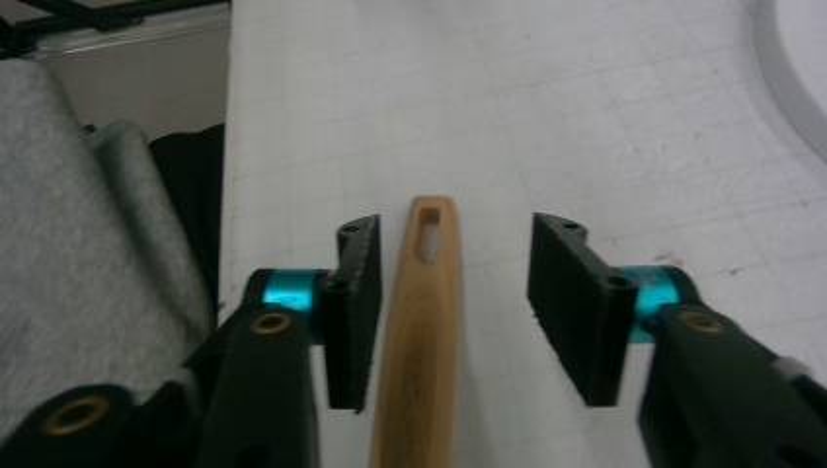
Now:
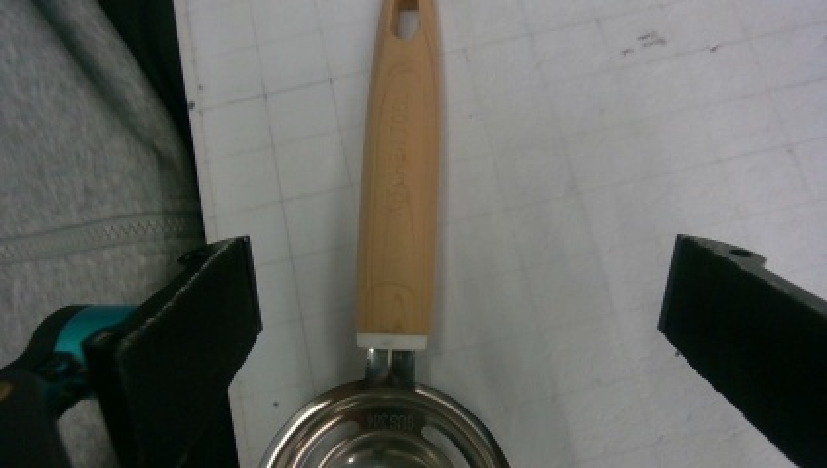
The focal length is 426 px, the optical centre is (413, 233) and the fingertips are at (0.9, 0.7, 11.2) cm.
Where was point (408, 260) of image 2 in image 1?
out of view
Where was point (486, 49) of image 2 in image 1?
[505, 264]
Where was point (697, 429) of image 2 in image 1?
out of view
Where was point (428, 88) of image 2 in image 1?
[446, 313]
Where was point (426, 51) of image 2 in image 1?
[445, 272]
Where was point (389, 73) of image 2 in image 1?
[407, 300]
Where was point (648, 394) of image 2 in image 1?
out of view
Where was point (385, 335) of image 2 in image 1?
out of view
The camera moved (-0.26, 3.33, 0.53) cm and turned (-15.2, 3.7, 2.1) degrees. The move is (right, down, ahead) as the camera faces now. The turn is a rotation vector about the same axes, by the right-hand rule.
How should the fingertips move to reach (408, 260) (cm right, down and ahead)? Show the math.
In image 1: out of view, so can't triangulate
Depth ≈ 12.2 cm
Right of the camera = (x - centre x) · depth / focal length = (408 - 413) · 12.2 / 426 = -0.1 cm
Down from the camera = (y - centre y) · depth / focal length = (260 - 233) · 12.2 / 426 = 0.8 cm
Offset = (right, down, depth) - fingertips = (-0.1, 0.8, 12.2) - (0.9, 0.7, 11.2) = (-1.0, 0.1, 1.0) cm
Would the fingertips close on that exact spot? maybe
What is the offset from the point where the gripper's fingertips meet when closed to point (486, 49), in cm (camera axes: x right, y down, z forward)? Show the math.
In image 1: (505, 264)
Lens distortion: small
Corrected for the turn = (505, 264) rotated by (15.2, -3.7, -2.1) degrees = (477, 147)
Parallax in y = 147 - 49 = 98 px
Pixels from centre = 147 - 233 = -86 px
Depth = (focal length · move down - pixels from centre · move ahead) / parallax = (426 · 3.33 - (-86) · 0.53) / 98 = (1418.58 - (-45.58)) / 98 = 1464.16 / 98 = 14.9 cm
Right of the camera = (x - centre x) · depth / focal length = (486 - 413) · 14.9 / 426 = 2.6 cm
Down from the camera = (y - centre y) · depth / focal length = (49 - 233) · 14.9 / 426 = -6.4 cm
Offset = (right, down, depth) - fingertips = (2.6, -6.4, 14.9) - (0.9, 0.7, 11.2) = (1.7, -7.1, 3.7) cm
Would the fingertips close on that exact spot? no
